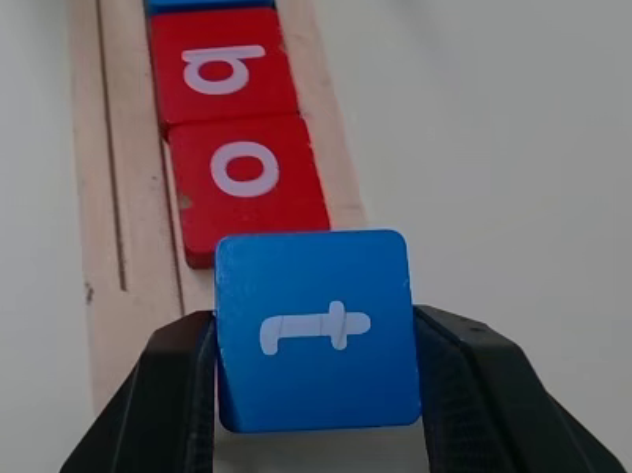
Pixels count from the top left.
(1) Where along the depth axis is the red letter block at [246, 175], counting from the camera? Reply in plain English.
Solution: Its depth is about 12.2 centimetres.
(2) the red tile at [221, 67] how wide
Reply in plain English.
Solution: Close to 2.8 centimetres.
